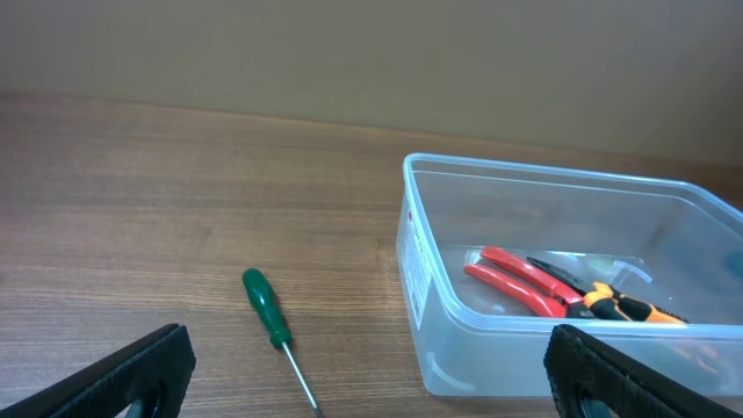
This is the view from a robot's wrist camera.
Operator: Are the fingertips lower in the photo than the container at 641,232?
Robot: yes
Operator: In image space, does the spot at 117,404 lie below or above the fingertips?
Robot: below
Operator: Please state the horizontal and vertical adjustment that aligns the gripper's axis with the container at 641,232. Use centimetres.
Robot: right: 29.2 centimetres, down: 12.9 centimetres
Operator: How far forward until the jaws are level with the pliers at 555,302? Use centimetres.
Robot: 18.3 centimetres
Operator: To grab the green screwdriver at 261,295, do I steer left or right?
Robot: left
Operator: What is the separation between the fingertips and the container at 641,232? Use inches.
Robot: 16.8 inches
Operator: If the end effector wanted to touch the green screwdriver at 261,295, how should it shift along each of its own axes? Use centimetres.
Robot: left: 8.5 centimetres, down: 11.2 centimetres, forward: 15.8 centimetres
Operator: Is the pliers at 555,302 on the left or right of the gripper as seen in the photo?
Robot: right
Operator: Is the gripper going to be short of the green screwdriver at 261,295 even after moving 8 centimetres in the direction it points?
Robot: yes
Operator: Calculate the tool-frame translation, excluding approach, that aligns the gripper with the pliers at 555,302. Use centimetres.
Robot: right: 15.6 centimetres, down: 14.0 centimetres
